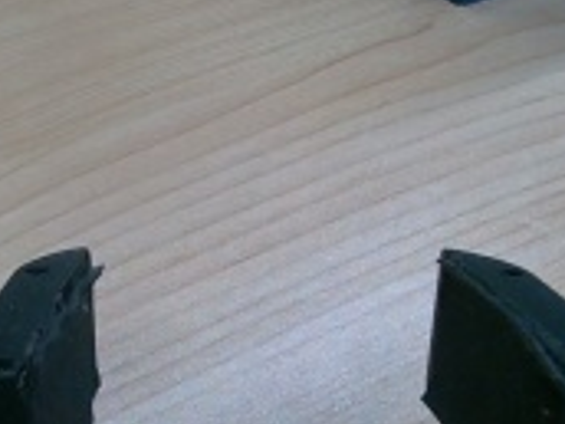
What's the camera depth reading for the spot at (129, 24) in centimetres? 21.3
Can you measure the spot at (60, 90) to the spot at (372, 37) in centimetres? 9.2
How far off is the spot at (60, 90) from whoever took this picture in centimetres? 18.9
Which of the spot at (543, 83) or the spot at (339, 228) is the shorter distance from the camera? spot at (339, 228)
